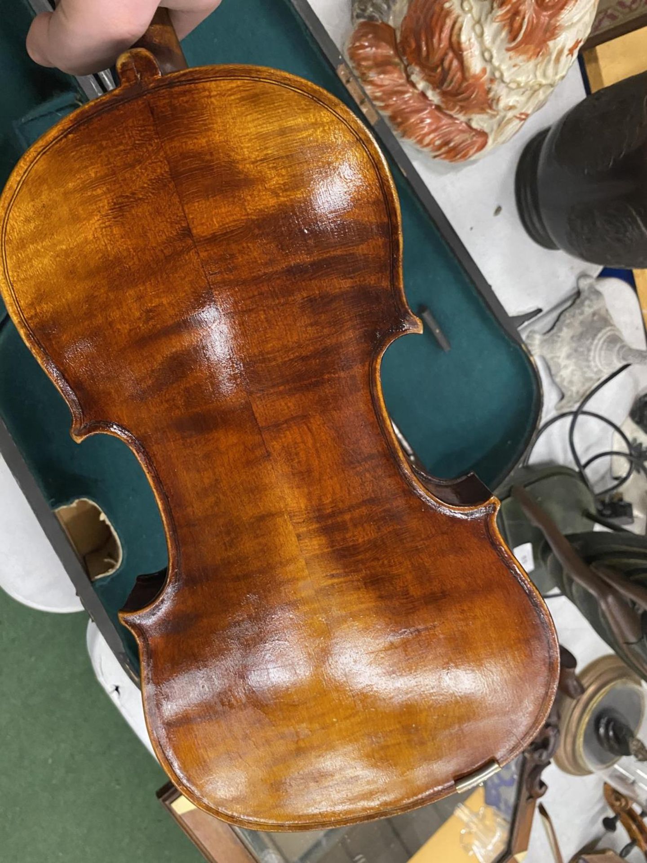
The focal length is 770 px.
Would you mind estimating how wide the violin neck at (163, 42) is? Just about 2.2 centimeters.
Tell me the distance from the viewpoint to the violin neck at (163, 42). I'd estimate 39.3 centimeters.
